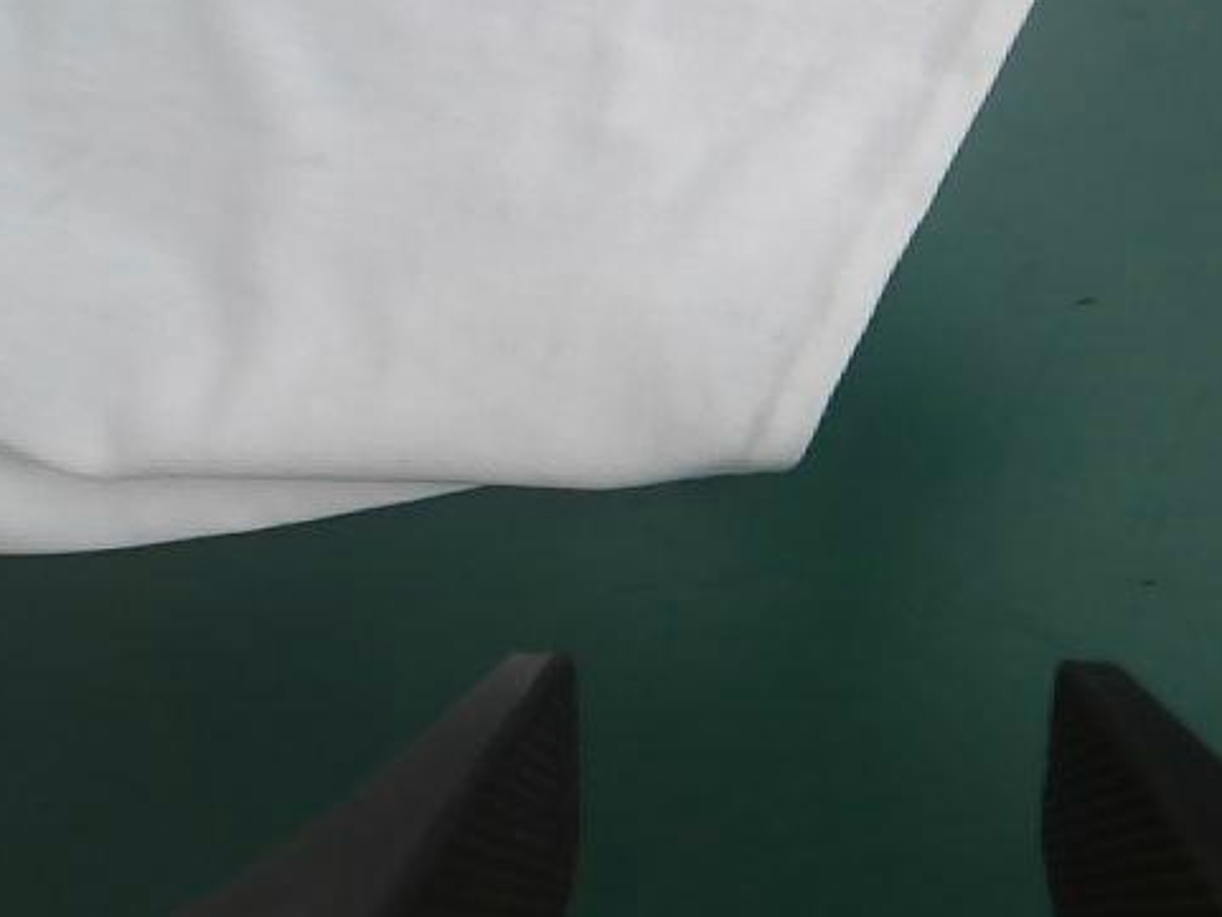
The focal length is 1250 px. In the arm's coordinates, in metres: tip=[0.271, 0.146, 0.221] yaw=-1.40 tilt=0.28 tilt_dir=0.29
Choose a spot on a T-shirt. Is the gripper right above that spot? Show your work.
T-shirt: pixel (445, 148)
Where the gripper would land: (824, 526)
Gap right in the image ≈ -0.075 m
Gap up in the image ≈ 0.073 m
Image right, in the arm's axes = (cos(yaw), sin(yaw)) = (cos(-1.40), sin(-1.40)) = (0.170, -0.985)
Image up, in the arm's axes = (-sin(yaw), cos(yaw)) = (0.985, 0.170)
Move = gap right * image right + gap up * image up = -0.075 * (0.170, -0.985) + 0.073 * (0.985, 0.170) = (0.059, 0.086) m
New position = tip + move = (0.271, 0.146) + (0.059, 0.086) = (0.330, 0.232) m
Length of the move = sqrt(0.059^2 + 0.086^2) = 0.104 m
Lined up (within 0.02 m)? 0.104 >= 0.02, so no
